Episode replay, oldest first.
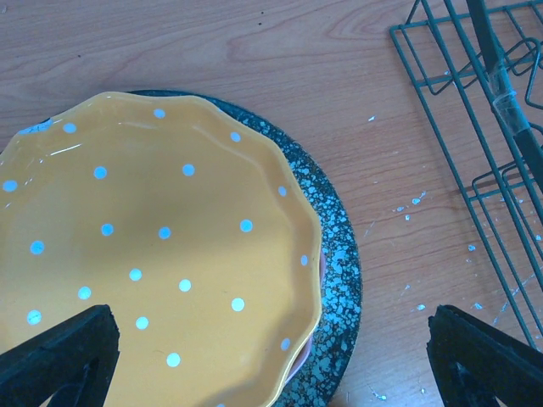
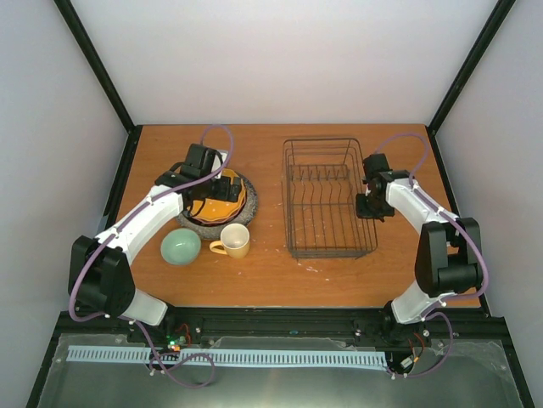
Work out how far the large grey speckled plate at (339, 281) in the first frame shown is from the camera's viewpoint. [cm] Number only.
23.9
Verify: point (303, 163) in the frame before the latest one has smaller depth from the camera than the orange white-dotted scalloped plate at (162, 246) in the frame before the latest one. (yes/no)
No
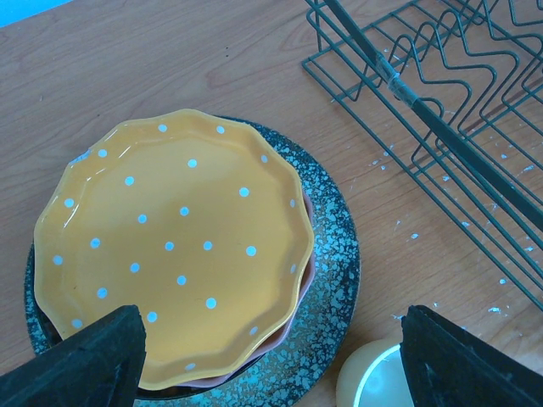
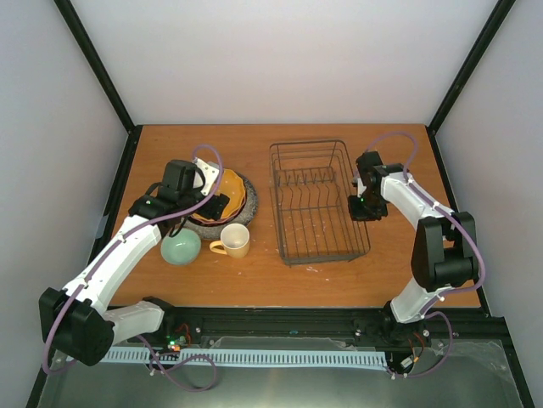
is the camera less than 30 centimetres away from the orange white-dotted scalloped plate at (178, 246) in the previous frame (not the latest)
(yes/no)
Yes
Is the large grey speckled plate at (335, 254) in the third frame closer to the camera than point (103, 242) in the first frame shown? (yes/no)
No
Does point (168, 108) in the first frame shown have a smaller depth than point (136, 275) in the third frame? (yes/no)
Yes
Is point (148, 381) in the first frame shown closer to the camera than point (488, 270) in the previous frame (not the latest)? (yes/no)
Yes
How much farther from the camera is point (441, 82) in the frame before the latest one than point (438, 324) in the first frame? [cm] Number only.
26.4
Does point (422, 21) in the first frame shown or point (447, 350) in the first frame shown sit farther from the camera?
point (422, 21) in the first frame shown
